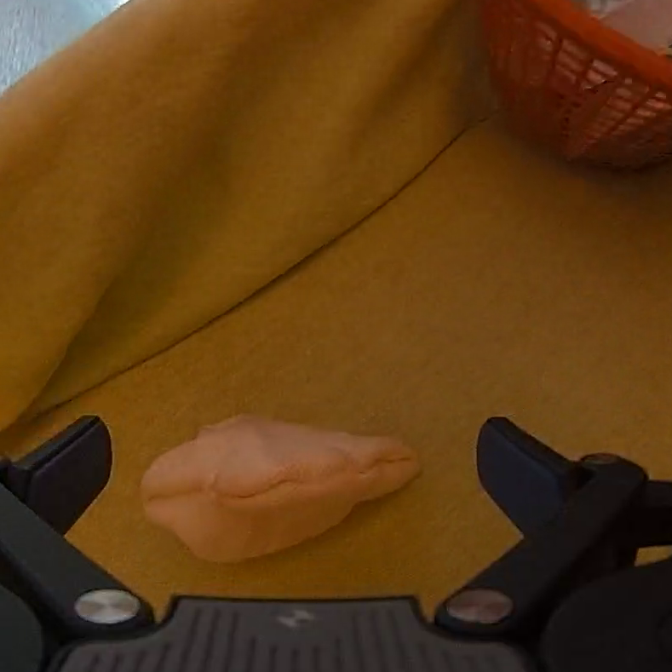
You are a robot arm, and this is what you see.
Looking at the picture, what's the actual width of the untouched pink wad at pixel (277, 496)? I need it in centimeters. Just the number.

5

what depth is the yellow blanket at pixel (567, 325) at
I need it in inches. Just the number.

11

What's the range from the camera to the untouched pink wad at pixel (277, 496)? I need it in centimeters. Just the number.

21

